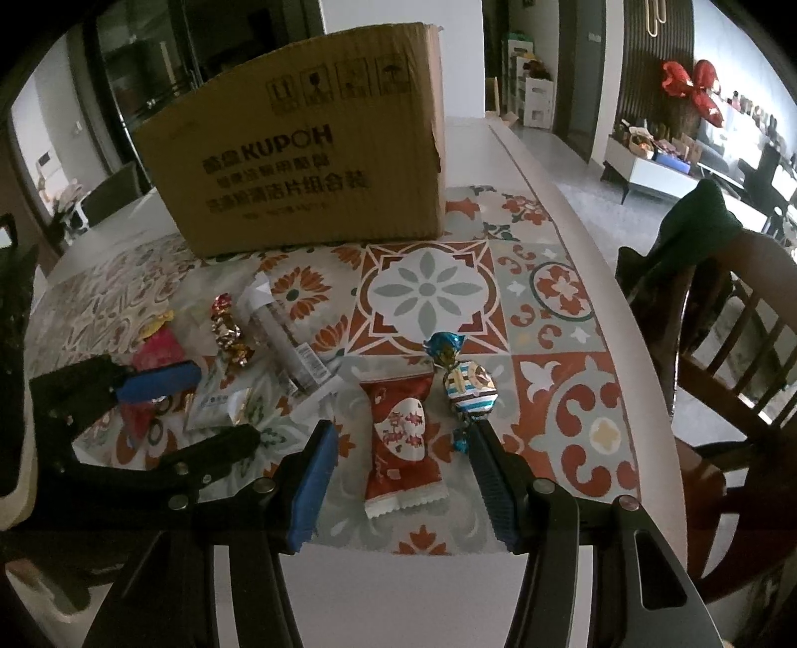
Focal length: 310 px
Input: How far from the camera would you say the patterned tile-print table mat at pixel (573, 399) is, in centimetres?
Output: Roughly 13.8 centimetres from the viewpoint.
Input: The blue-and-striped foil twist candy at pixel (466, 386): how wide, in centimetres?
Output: Close to 2.6 centimetres.
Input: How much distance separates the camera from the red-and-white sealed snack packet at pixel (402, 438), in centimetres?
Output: It's 11.9 centimetres away.
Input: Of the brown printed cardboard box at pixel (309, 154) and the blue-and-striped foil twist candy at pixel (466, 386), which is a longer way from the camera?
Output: Looks like the brown printed cardboard box.
